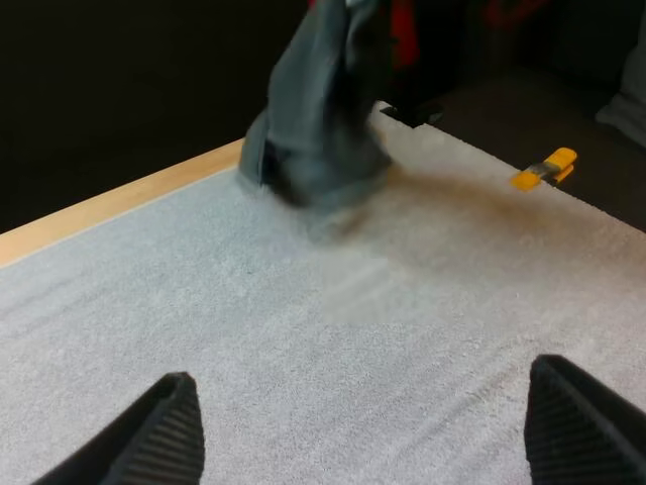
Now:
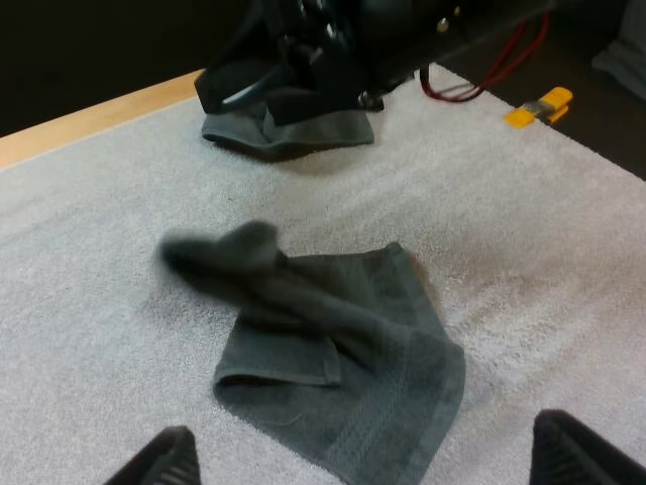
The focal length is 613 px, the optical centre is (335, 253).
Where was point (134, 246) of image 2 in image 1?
[159, 323]
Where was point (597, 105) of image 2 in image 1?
[601, 164]
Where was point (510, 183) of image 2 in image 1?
[520, 245]
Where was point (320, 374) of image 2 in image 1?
hidden
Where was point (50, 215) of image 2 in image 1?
[79, 296]
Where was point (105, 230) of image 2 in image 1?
[131, 309]
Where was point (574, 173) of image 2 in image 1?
[583, 232]
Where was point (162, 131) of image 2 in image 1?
[182, 210]
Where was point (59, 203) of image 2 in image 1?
[86, 284]
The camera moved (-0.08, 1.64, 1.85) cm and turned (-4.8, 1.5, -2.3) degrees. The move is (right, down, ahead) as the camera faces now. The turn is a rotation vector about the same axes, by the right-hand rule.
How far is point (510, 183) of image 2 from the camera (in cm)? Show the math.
Match in image 1: (520, 245)
Lens distortion: small
Corrected for the turn = (520, 245) rotated by (4.8, -1.5, 2.3) degrees = (505, 201)
Parallax in y = 201 - 183 = 18 px
Pixels from centre = 201 - 253 = -52 px
Depth = (focal length * move down - pixels from centre * move ahead) / parallax = (613 * 1.64 - (-52) * 1.85) / 18 = (1005.32 - (-96.2)) / 18 = 1101.52 / 18 = 61.2 cm
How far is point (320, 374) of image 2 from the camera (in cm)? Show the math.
Match in image 1: hidden, so can't triangulate
Depth by eye ≈ 46.3 cm
